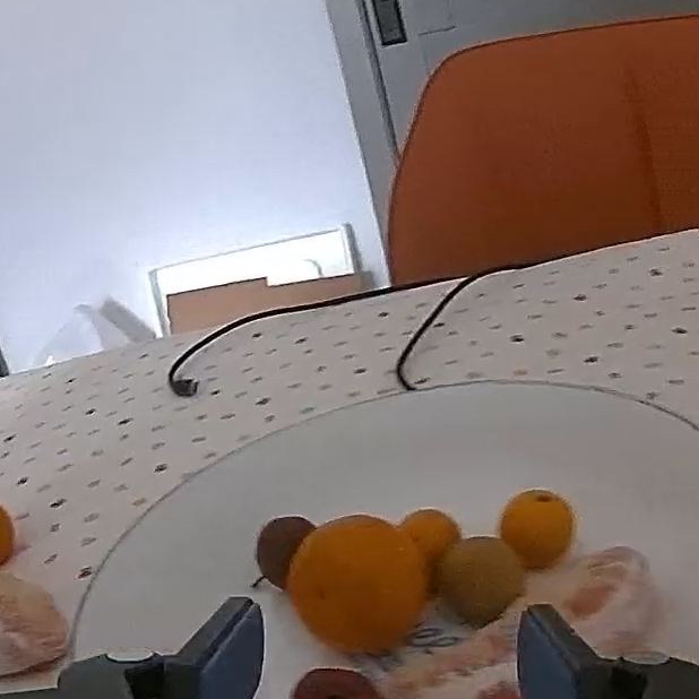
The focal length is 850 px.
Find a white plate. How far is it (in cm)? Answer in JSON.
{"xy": [647, 479], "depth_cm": 27.0}
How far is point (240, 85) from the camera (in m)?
1.664
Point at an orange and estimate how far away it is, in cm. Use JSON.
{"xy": [359, 576], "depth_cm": 24.1}
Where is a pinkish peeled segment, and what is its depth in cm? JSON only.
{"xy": [13, 621], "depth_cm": 28.8}
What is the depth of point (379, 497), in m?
0.317
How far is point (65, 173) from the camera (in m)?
1.770
